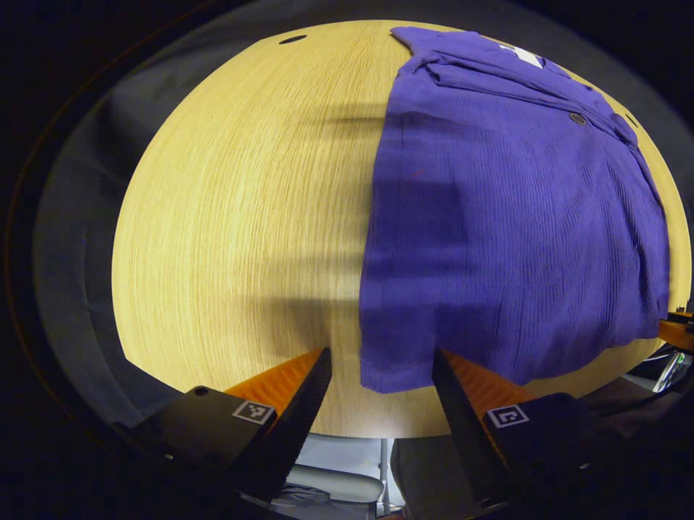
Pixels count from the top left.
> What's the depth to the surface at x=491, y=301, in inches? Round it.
Roughly 5 inches.
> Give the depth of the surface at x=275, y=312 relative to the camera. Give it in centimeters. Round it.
Roughly 16 centimeters.
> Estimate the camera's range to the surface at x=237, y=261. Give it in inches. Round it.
Roughly 6 inches.
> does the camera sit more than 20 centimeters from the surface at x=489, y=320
No.
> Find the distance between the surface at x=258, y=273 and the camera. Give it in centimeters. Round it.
Roughly 16 centimeters.
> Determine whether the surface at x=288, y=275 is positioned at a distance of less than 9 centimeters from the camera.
No.
